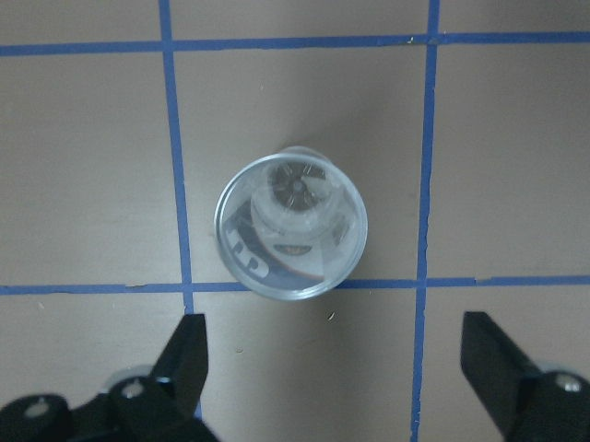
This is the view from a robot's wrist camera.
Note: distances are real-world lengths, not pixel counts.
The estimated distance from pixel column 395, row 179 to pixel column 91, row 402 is 35.6 cm.
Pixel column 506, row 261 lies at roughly 43.5 cm from the camera.
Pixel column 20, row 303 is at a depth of 45.0 cm.
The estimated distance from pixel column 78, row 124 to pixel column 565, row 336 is 53.6 cm.
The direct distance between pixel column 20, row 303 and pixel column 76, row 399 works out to 12.1 cm.
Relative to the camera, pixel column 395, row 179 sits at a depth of 41.9 cm.
